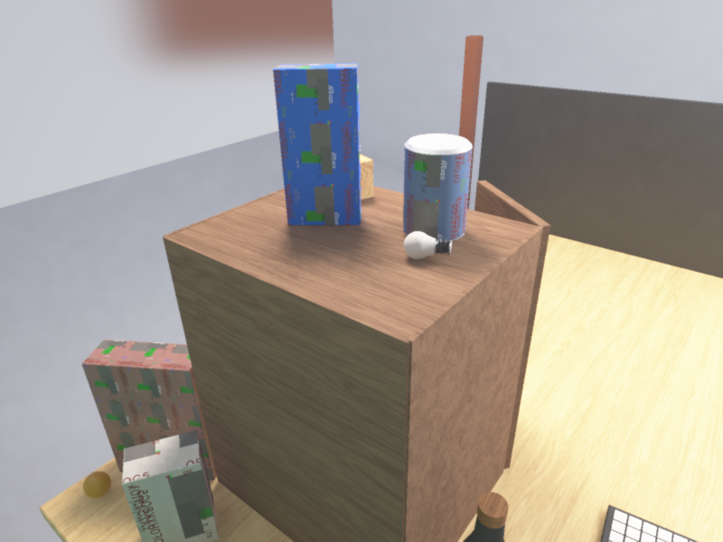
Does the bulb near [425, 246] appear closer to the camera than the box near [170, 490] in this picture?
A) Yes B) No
A) Yes
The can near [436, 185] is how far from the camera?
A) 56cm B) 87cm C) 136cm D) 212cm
A) 56cm
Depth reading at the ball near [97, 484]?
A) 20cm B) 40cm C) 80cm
C) 80cm
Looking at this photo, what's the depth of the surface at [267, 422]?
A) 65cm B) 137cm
A) 65cm
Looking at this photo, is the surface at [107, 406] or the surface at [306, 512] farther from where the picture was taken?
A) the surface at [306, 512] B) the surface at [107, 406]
B) the surface at [107, 406]
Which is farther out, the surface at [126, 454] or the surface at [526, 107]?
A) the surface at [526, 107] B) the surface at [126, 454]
A) the surface at [526, 107]
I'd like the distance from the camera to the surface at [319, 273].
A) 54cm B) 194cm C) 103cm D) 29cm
A) 54cm
